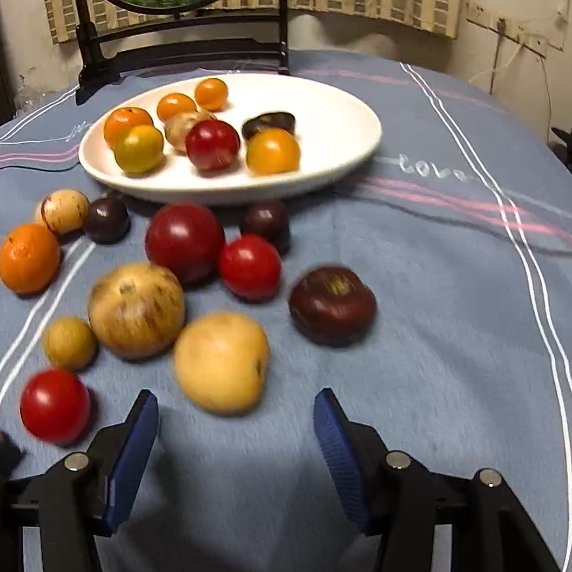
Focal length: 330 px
Q: how wide would u say the pale yellow fruit near (220, 361) is
I need it in cm. Digits only.
A: 3.5
Q: How far back from the lens is the pale yellow fruit near (220, 361) (cm)? Digits only.
A: 11.6
